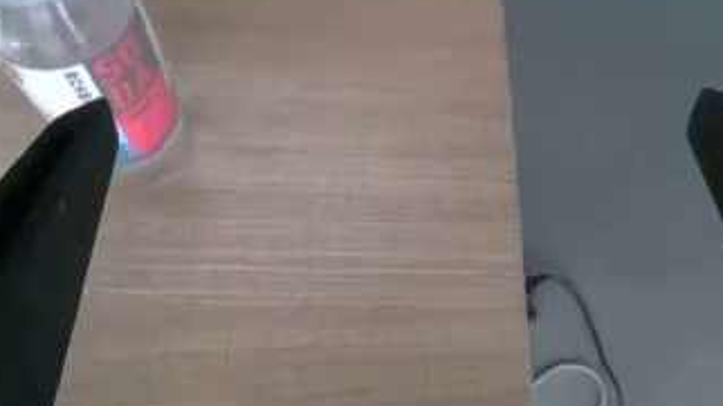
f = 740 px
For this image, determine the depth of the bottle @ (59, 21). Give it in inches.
9.1 inches
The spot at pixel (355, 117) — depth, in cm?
41.2 centimetres
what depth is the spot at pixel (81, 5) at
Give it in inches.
9.1 inches
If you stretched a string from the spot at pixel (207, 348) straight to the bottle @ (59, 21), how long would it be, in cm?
19.1 centimetres
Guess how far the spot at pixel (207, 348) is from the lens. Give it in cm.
36.8 centimetres
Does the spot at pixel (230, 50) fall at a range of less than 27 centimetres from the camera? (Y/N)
N
